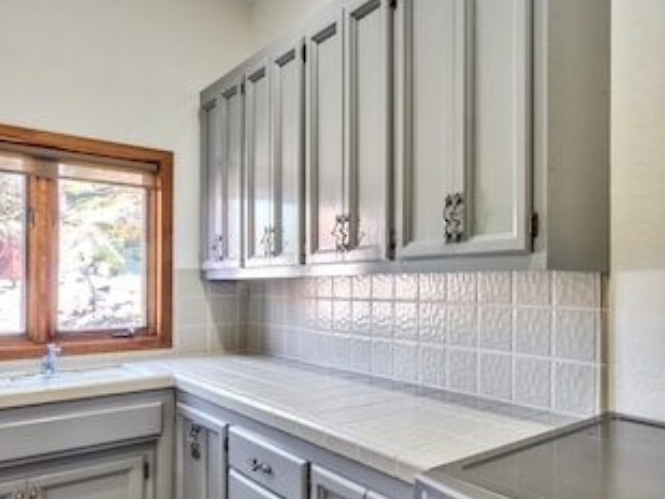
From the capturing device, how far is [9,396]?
2.22 metres

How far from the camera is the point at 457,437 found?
1.36 meters

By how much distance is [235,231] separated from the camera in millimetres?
2709

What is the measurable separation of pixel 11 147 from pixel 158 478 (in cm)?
153

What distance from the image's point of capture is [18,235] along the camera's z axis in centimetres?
281

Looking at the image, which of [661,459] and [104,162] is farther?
[104,162]

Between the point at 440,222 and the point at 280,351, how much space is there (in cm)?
166

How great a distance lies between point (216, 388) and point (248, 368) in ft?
1.61

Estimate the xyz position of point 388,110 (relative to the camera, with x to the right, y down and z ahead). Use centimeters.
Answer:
(18, -41, 171)

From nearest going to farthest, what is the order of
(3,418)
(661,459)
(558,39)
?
(661,459) < (558,39) < (3,418)

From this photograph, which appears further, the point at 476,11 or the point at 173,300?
the point at 173,300

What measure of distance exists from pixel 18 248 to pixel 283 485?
1754 mm

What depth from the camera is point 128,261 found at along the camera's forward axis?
305cm

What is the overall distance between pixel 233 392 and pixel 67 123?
1557 millimetres

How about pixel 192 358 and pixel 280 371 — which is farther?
pixel 192 358

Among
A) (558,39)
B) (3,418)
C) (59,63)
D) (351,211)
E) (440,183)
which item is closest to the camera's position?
(558,39)

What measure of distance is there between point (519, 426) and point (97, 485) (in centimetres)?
173

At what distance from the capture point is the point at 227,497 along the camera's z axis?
2.01 metres

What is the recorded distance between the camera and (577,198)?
129 centimetres

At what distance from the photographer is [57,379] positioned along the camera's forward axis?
8.20 ft

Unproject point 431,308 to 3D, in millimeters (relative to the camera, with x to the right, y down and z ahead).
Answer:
(369, 215, 1999)

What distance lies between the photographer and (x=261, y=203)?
250 centimetres

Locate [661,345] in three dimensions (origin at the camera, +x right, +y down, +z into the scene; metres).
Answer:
(0.82, 0.24, 1.25)
